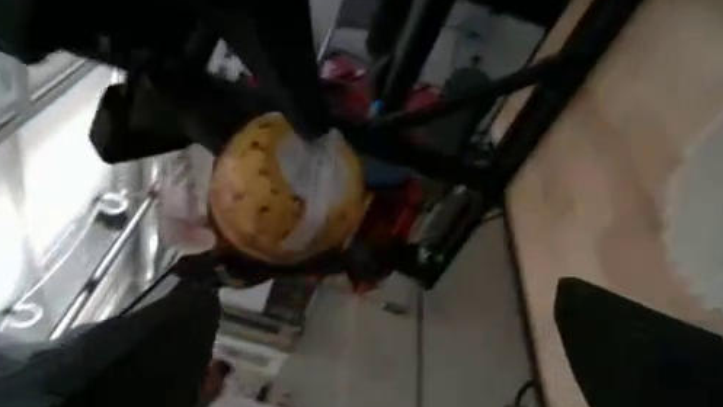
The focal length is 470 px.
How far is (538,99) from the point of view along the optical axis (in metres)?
0.703

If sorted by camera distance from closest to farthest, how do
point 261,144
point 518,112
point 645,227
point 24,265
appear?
point 261,144
point 645,227
point 518,112
point 24,265

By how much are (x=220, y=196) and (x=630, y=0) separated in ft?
1.932

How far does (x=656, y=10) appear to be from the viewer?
1.742ft

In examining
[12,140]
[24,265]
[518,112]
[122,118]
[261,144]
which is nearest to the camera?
[261,144]

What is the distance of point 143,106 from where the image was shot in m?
0.233

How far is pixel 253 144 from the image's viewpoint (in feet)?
0.627

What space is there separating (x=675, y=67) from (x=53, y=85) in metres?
4.368

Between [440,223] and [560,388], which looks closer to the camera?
[560,388]

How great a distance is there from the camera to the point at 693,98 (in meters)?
0.439

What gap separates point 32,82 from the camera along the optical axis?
354.9 centimetres

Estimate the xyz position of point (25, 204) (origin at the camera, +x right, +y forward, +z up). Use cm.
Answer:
(-298.2, 401.8, -0.6)

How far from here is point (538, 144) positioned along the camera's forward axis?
2.294ft

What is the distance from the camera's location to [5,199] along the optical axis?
3795 mm

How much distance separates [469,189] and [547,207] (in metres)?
0.203

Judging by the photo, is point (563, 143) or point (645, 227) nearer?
point (645, 227)

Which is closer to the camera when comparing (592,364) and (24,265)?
(592,364)

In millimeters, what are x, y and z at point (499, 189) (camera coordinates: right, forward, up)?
(220, 761, 22)

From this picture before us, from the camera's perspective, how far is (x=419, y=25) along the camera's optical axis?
983 millimetres

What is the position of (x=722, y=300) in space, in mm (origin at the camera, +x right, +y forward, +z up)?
(159, 212, -43)

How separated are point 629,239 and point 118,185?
5439mm

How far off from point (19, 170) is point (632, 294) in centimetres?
463.1

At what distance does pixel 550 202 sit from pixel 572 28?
273mm
